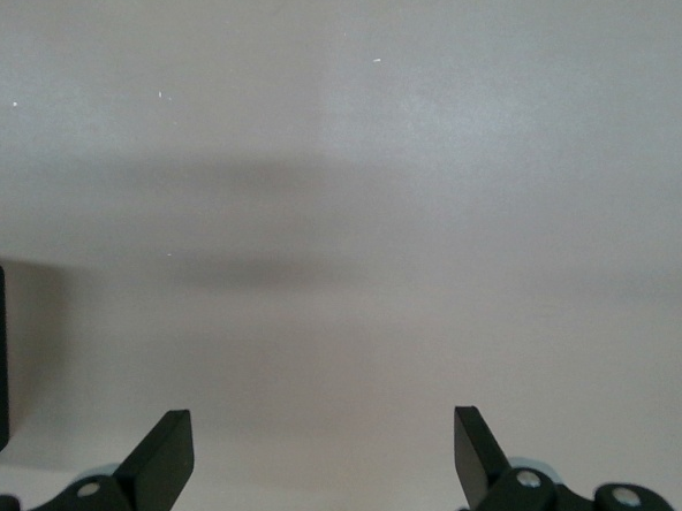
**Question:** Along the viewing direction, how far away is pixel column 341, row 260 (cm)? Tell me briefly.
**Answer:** Looks like 44.7 cm.

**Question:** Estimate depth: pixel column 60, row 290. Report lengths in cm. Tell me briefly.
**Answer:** I'd say 46.6 cm.

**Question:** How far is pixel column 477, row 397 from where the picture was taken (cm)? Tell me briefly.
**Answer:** Around 47.7 cm.

